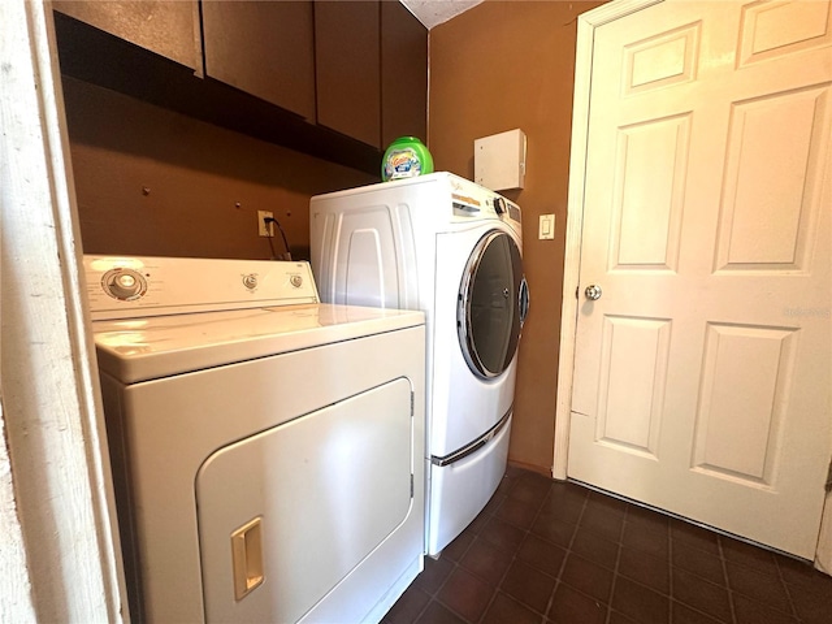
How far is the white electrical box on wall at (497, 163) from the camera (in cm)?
166.6
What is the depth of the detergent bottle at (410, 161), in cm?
130.0
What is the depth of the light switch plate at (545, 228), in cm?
162.1
